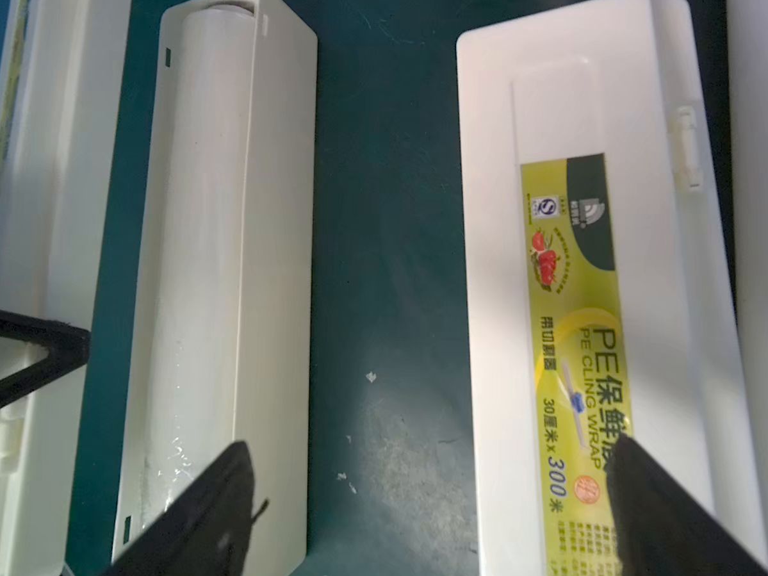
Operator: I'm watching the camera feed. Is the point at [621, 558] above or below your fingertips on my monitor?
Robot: below
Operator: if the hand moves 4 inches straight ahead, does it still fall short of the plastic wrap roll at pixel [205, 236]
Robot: yes
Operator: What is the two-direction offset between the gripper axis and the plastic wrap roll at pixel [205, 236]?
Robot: 5.0 inches to the left / 1.1 inches down
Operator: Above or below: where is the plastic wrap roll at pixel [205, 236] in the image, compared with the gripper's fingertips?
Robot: above
